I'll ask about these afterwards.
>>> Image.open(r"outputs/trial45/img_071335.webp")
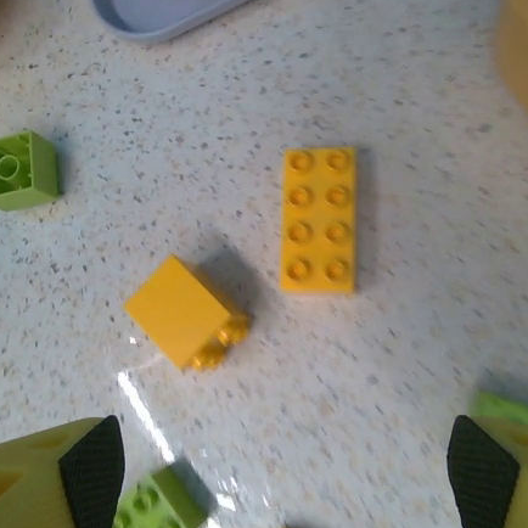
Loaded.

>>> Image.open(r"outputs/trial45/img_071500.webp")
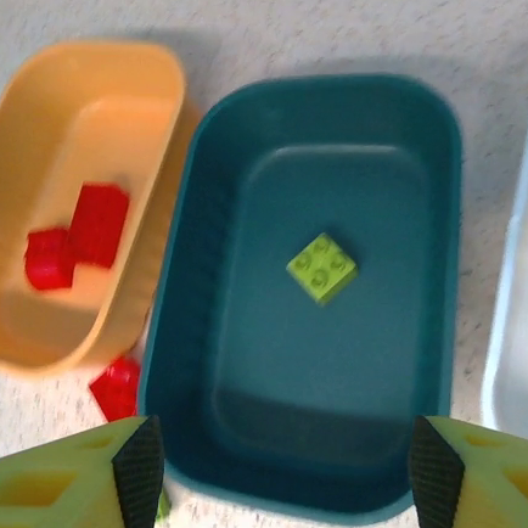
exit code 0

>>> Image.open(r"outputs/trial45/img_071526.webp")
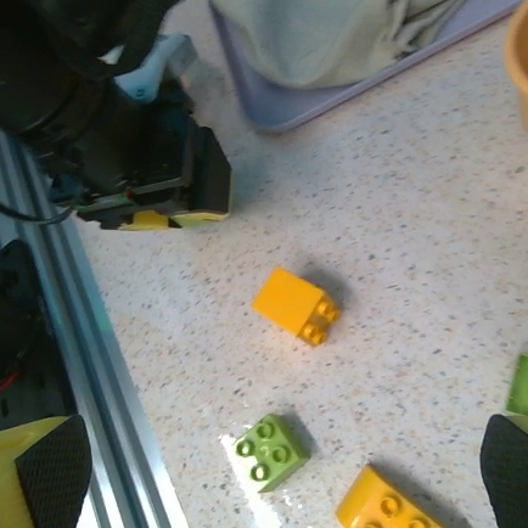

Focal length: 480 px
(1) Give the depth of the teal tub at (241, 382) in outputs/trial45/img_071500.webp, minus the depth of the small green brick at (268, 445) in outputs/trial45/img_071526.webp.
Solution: 42 mm.
